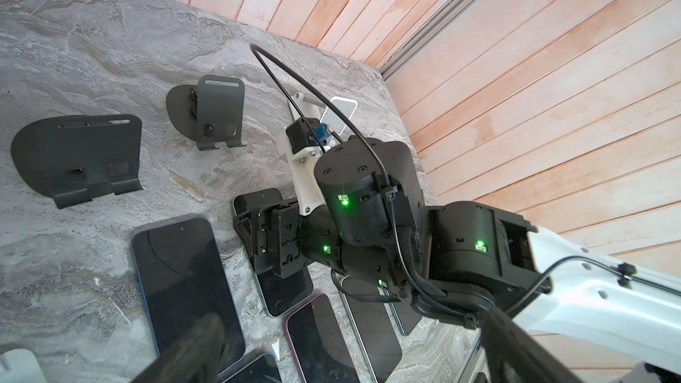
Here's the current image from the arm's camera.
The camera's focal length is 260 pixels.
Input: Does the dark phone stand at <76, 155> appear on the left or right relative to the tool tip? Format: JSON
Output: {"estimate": "left"}
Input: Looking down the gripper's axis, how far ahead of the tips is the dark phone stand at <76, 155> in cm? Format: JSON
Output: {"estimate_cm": 12.1}
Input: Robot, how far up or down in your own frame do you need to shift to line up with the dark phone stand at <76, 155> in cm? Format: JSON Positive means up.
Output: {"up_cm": 1.3}
